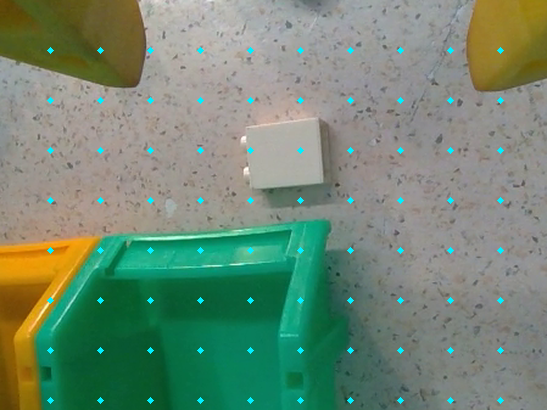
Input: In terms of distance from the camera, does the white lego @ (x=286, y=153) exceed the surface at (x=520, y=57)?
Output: Yes
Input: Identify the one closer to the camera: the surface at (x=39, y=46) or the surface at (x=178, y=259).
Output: The surface at (x=39, y=46)
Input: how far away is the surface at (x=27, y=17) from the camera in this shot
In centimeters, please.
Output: 7.2 centimetres
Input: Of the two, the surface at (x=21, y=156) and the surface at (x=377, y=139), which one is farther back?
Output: The surface at (x=21, y=156)
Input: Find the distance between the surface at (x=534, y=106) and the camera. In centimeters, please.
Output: 20.7 centimetres
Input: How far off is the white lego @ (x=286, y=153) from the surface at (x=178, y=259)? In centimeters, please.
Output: 7.2 centimetres
